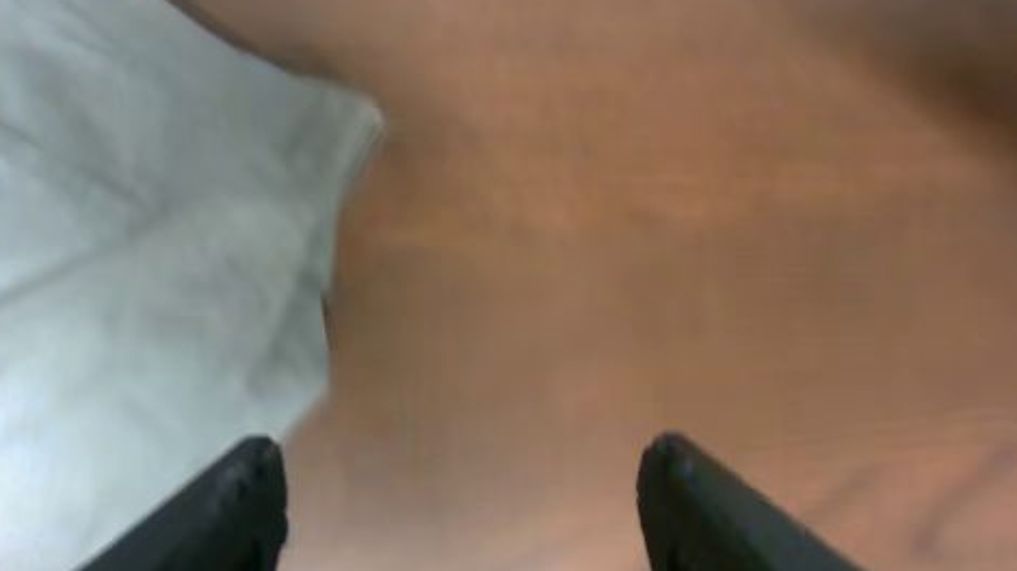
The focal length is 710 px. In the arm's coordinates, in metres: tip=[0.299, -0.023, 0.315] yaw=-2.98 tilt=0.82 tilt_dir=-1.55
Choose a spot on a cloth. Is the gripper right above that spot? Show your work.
Cloth: pixel (57, 176)
Where the gripper would land: (372, 475)
Offset right in the image ≈ -0.147 m
Offset up in the image ≈ 0.121 m
Image right, in the arm's axes = (cos(yaw), sin(yaw)) = (cos(-2.98), sin(-2.98)) = (-0.987, -0.161)
Image up, in the arm's axes = (-sin(yaw), cos(yaw)) = (0.161, -0.987)
Move = offset right · image right + offset up · image up = -0.147 · (-0.987, -0.161) + 0.121 · (0.161, -0.987) = (0.165, -0.096) m
Target = tip + move = (0.299, -0.023) + (0.165, -0.096) = (0.464, -0.119) m
Length of the move = √(0.165² + (-0.096)²) = 0.191 m
Lined up (within 0.02 m)? 0.191 ≥ 0.02, so no
